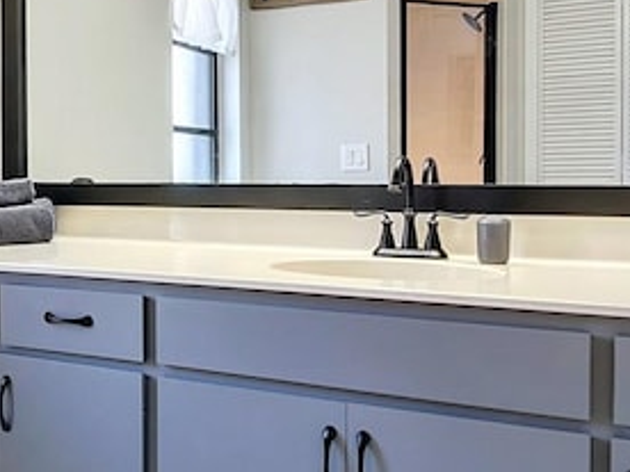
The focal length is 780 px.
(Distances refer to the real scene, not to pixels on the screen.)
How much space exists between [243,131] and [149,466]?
989mm

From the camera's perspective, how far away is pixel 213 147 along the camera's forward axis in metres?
2.30

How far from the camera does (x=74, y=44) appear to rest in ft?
7.97

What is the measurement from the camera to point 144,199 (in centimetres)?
232

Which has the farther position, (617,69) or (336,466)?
(617,69)

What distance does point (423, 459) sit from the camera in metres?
1.50

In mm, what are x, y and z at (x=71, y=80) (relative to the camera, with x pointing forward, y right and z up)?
(2428, -800, 510)

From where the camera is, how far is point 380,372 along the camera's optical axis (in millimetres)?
1509

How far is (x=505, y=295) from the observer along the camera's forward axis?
4.72 ft

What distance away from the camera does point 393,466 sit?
1.52 m

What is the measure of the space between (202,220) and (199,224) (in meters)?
0.02

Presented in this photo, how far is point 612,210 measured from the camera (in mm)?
1905

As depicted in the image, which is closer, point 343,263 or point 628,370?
point 628,370

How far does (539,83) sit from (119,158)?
48.8 inches

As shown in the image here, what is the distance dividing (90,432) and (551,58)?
1397 mm

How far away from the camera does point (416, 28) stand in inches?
80.9

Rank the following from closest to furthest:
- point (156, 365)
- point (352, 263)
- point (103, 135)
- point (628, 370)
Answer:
point (628, 370) → point (156, 365) → point (352, 263) → point (103, 135)

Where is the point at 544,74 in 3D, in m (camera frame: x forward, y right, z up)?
(1.95, 0.55, 0.40)

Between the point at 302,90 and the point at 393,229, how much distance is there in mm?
474

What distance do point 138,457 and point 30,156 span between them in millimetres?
1167

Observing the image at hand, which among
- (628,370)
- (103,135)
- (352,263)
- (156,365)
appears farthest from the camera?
(103,135)

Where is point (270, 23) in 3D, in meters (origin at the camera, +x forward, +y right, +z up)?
(2.21, -0.13, 0.62)
